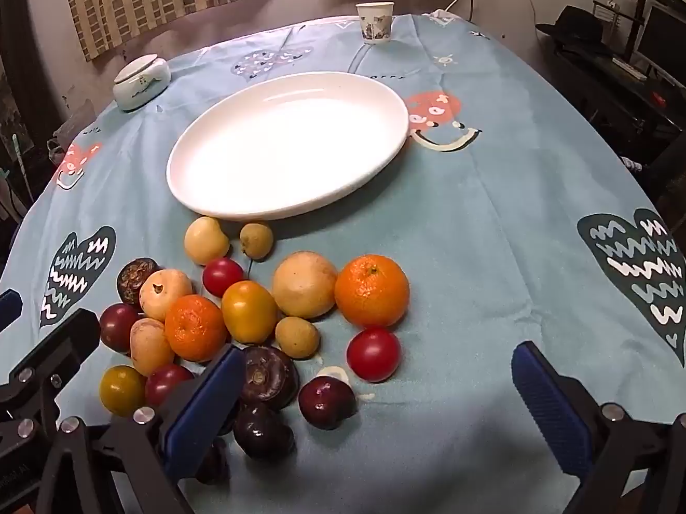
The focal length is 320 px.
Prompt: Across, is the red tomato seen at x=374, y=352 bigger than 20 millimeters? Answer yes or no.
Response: yes

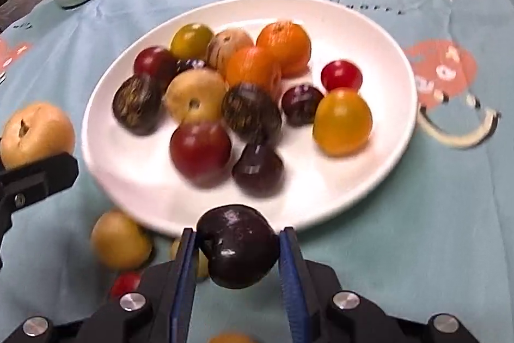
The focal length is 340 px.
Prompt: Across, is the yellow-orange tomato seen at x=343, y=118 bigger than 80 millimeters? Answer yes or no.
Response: no

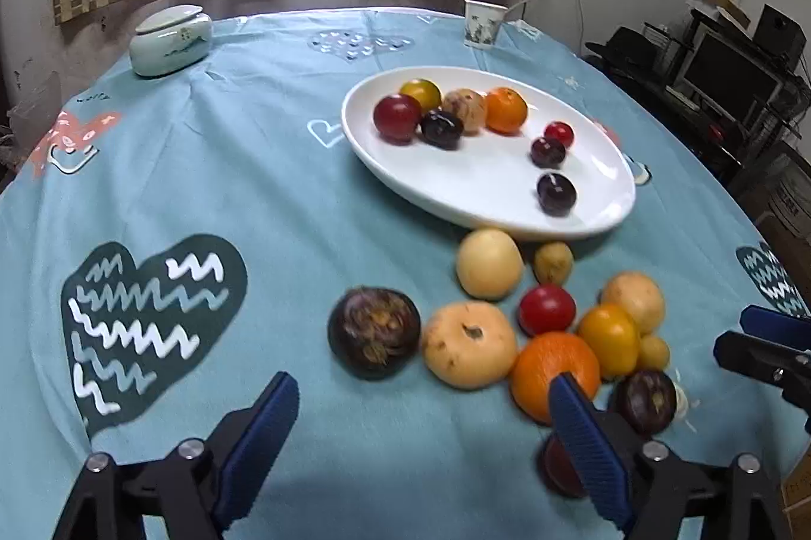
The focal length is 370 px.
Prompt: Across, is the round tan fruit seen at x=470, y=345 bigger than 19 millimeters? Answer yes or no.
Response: yes

